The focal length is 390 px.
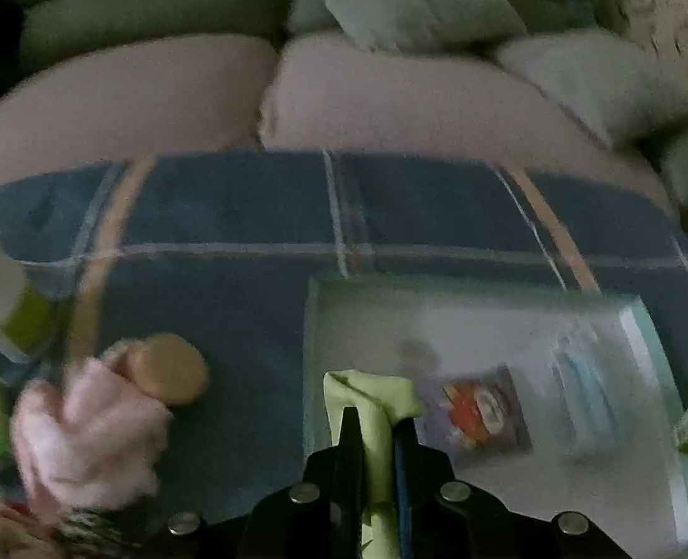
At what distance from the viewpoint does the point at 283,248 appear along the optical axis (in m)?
0.299

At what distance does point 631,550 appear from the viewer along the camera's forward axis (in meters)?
0.164

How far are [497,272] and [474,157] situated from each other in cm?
20.8

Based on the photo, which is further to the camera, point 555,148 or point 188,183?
point 555,148

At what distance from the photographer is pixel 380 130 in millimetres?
463

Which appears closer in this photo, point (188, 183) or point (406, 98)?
point (188, 183)

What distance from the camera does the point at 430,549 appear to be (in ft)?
0.189

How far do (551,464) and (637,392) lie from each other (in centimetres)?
12.1

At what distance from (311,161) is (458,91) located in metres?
0.328

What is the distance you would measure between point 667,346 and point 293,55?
2.566 feet

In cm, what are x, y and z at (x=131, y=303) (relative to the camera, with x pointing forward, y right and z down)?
(25.5, -15.9, 1.4)

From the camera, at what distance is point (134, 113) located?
17.72 inches

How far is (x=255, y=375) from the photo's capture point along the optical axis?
234 mm

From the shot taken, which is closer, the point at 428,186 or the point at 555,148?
the point at 428,186

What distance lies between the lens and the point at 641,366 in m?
0.260

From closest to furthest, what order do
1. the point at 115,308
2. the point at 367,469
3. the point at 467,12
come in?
1. the point at 367,469
2. the point at 115,308
3. the point at 467,12

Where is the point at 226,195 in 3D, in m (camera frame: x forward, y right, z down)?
(0.333, -0.106, -0.077)

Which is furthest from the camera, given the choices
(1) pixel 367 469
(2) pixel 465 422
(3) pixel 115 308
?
(3) pixel 115 308

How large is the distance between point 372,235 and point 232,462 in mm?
206

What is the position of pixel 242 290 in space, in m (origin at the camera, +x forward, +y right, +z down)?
(0.270, -0.073, 0.007)

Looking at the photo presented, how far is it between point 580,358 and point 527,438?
72 millimetres

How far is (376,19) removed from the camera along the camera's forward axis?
0.605m

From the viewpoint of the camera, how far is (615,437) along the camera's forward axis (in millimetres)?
202
